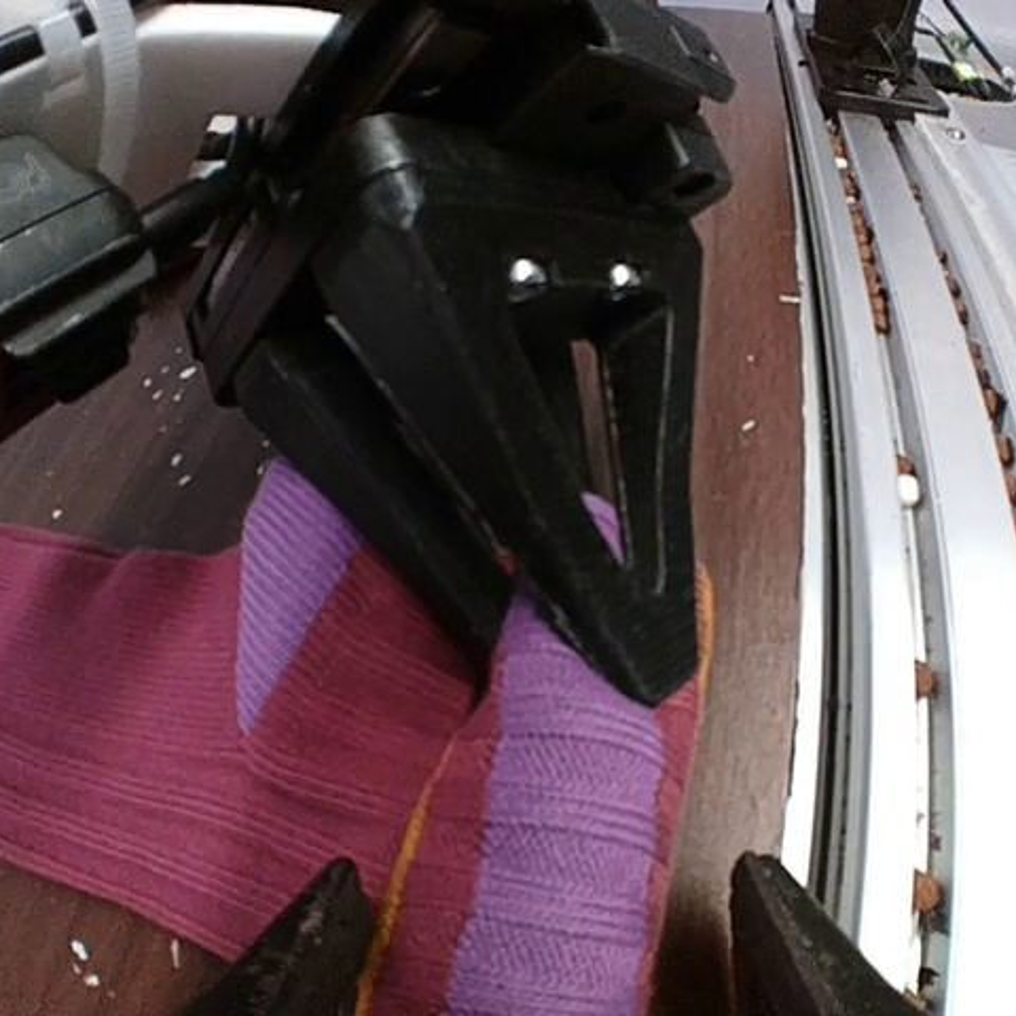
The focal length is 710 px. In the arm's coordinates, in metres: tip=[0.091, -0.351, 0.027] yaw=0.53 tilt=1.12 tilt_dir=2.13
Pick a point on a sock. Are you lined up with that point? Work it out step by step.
Sock: pixel (128, 724)
Going straight down, the gripper lands at: (549, 891)
Offset right in the picture ~ -0.086 m
Offset up in the picture ~ 0.029 m
Picture right, in the arm's axes = (cos(yaw), sin(yaw)) = (cos(0.53), sin(0.53)) = (0.863, 0.506)
Picture up, in the arm's axes = (-sin(yaw), cos(yaw)) = (-0.506, 0.863)
Move = offset right * picture right + offset up * picture up = -0.086 * (0.863, 0.506) + 0.029 * (-0.506, 0.863) = (-0.089, -0.018) m
Target = tip + move = (0.091, -0.351) + (-0.089, -0.018) = (0.002, -0.369) m
Distance to move = sqrt((-0.089)**2 + (-0.018)**2) = 0.091 m
Lined up (within 0.02 m)? 0.091 >= 0.02, so no
